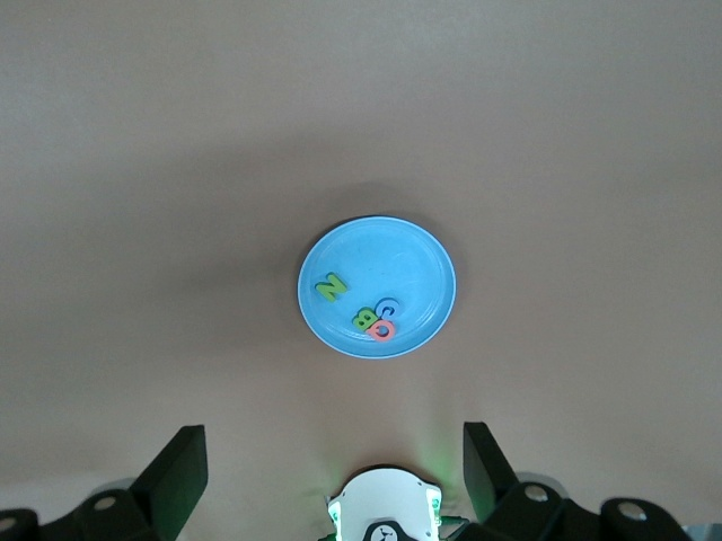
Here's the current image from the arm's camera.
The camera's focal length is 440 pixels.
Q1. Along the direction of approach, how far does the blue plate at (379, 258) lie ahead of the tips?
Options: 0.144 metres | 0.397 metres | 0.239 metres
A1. 0.397 metres

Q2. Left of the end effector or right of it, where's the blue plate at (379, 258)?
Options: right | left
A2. right

